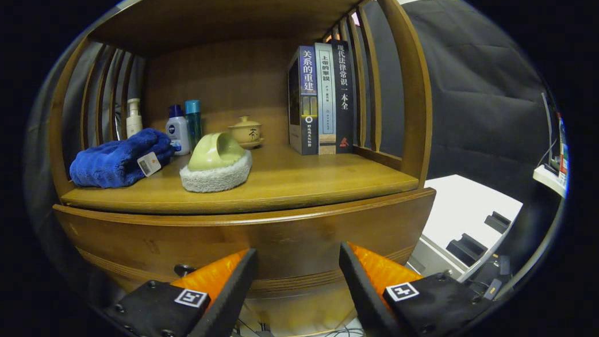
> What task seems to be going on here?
Probably cleaning or tidying a shelf
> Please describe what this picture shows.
A two-fingered gripper with orange pads faces a wooden shelf holding a blue cloth, some bottles, a green-handled brush or scrubber, a small lidded pot and three upright books.
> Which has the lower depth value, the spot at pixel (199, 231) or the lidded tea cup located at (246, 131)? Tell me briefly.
Should be the spot at pixel (199, 231).
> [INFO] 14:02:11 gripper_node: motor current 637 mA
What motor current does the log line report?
637 mA
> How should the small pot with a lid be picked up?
Grip it gently around the body and keep it upright so the lid doesn't fall off.
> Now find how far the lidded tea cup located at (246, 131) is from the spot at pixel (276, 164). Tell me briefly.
They're about 7.3 in apart.
